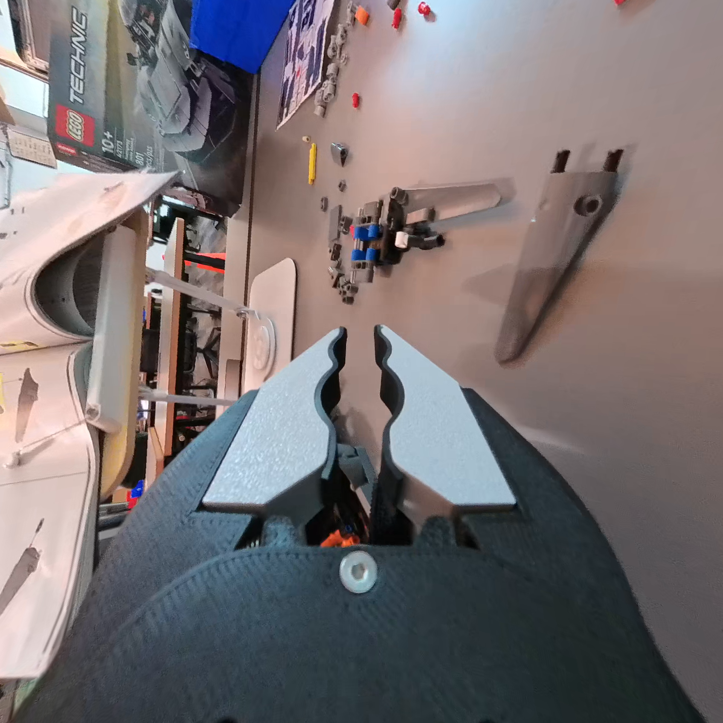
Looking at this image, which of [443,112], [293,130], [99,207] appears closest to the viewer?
[443,112]

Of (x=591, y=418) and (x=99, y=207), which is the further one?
(x=99, y=207)

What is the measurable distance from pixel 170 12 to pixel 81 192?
36.5 centimetres

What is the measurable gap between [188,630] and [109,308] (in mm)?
332

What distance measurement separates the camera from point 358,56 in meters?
0.282

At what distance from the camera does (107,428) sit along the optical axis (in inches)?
10.39

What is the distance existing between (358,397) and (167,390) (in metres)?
1.617

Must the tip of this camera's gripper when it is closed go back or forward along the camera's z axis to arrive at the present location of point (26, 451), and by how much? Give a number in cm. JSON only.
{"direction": "forward", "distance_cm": 11.5}

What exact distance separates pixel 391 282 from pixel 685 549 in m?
0.199

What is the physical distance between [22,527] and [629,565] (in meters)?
0.409

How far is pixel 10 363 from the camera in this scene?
27.0 cm

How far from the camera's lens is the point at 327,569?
0.050m

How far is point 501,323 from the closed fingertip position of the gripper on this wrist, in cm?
7.5

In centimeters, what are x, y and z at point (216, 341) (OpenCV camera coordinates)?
(-176.5, -24.0, 368.8)

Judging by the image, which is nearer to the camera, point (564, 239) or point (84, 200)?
point (564, 239)

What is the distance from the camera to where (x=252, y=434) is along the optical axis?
7.9cm

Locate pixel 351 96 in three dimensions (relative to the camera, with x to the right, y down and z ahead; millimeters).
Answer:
(-10, -253, 290)

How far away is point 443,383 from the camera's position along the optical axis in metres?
0.097

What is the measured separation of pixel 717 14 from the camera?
105mm

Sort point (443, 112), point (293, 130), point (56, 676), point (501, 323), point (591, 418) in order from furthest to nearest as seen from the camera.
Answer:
point (293, 130), point (443, 112), point (501, 323), point (591, 418), point (56, 676)

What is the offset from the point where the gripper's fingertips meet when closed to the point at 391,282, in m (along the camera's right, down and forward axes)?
(0.023, -0.044, 0.079)

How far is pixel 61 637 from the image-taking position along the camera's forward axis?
0.216 meters

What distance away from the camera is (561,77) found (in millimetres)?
144

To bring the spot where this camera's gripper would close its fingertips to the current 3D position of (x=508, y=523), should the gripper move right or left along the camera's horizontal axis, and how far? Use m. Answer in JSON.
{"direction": "right", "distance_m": 0.029}

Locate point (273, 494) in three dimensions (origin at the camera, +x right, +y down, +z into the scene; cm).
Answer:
(-1.9, 2.8, 6.4)

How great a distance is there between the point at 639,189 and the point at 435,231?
102 millimetres
